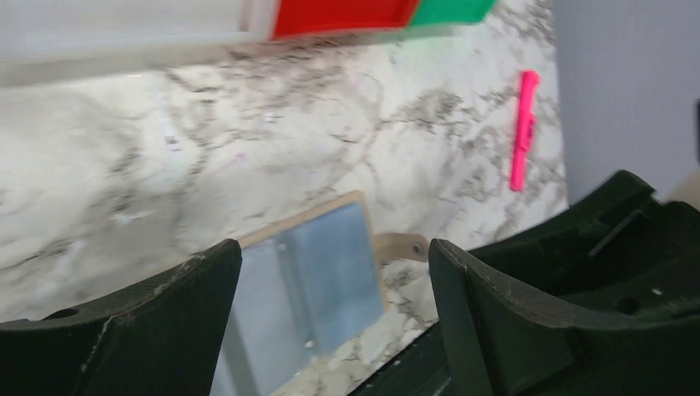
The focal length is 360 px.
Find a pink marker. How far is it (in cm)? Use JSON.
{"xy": [523, 129], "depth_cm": 45.9}
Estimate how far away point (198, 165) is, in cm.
19.8
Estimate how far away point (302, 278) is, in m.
0.235
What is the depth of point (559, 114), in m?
0.572
